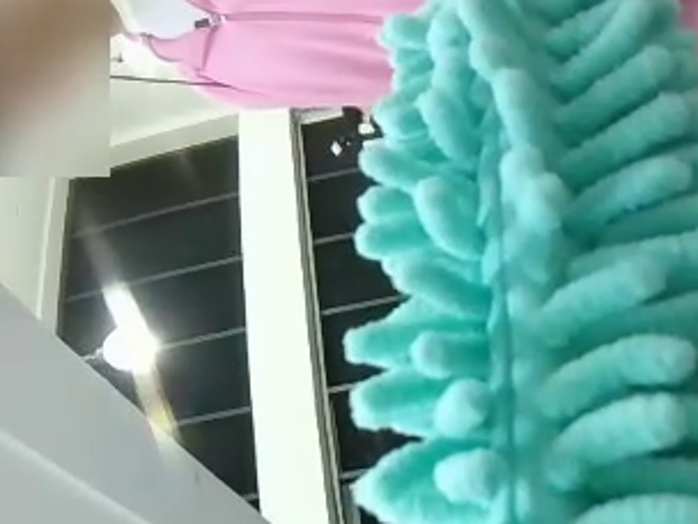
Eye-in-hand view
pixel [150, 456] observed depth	337.1 cm
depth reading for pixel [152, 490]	328.1 cm
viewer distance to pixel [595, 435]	9.5 cm
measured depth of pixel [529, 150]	11.6 cm
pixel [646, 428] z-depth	9.3 cm
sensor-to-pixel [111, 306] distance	583.0 cm
